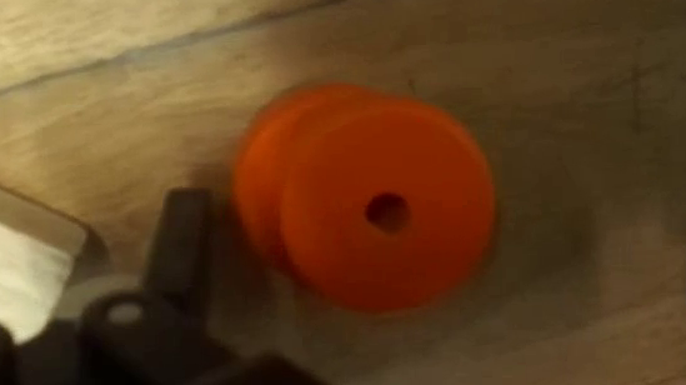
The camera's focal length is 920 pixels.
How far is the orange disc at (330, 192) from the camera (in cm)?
15.7
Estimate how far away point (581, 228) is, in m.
0.18
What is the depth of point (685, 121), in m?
0.17
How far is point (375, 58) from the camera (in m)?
0.17
